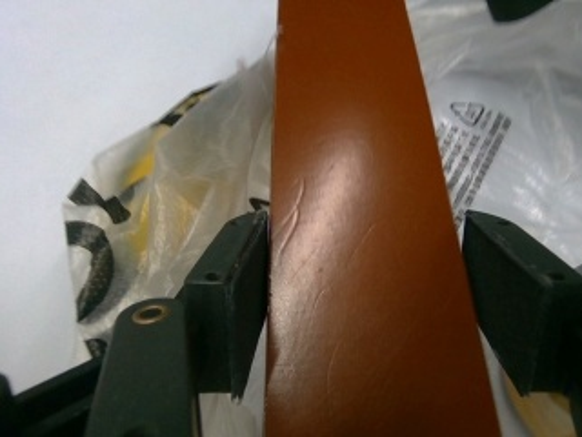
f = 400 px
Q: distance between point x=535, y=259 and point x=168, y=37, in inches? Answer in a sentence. Between point x=535, y=259 and point x=168, y=37, the distance is 9.4in.
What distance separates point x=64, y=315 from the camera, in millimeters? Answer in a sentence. Seen from the camera, point x=64, y=315 lies at a depth of 156mm.
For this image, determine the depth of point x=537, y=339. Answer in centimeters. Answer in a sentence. Along the camera's viewing axis, point x=537, y=339 is 6.5cm out.
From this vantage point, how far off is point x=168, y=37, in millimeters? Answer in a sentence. Looking through the camera, point x=168, y=37 is about 242mm away.
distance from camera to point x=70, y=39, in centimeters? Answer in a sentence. In this image, the depth of point x=70, y=39 is roughly 24.9cm.
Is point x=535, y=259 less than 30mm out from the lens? Nope.
